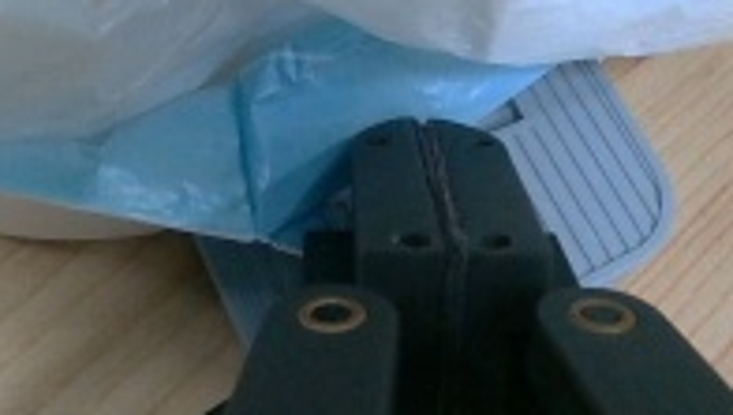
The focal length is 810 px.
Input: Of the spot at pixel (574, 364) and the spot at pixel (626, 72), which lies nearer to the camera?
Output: the spot at pixel (574, 364)
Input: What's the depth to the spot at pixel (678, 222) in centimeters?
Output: 13.2 centimeters
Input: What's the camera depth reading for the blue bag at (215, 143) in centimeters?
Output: 8.5 centimeters
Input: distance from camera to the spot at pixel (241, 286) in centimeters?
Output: 10.4 centimeters
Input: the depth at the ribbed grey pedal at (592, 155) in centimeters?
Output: 12.1 centimeters
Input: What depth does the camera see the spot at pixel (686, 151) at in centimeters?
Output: 13.9 centimeters
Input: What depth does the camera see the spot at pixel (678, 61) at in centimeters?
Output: 14.8 centimeters
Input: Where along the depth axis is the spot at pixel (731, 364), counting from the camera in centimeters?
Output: 12.0 centimeters
